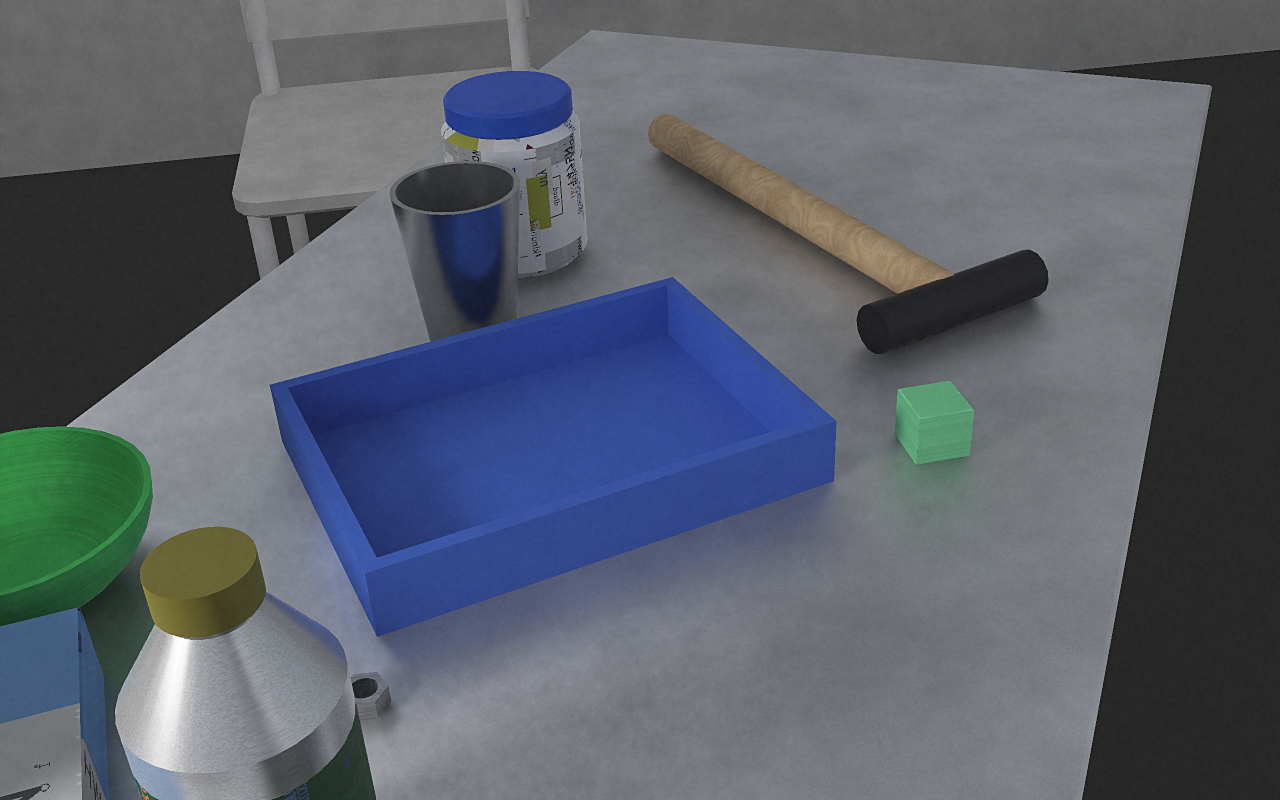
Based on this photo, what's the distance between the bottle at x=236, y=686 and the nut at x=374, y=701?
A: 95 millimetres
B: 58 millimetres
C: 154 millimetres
C
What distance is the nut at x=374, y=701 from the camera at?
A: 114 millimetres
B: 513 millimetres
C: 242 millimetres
B
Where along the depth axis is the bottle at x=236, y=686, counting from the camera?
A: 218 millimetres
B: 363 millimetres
B
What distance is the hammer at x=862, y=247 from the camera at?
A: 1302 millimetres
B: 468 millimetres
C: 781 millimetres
C
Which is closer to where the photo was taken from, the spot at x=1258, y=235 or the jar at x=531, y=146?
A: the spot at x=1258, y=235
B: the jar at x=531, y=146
B
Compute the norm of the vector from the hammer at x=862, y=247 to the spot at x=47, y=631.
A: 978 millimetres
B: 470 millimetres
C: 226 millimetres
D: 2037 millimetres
B
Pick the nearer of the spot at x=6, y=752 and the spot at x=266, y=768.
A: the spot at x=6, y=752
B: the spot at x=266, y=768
B
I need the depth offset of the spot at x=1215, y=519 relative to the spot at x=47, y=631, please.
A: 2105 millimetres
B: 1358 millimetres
B
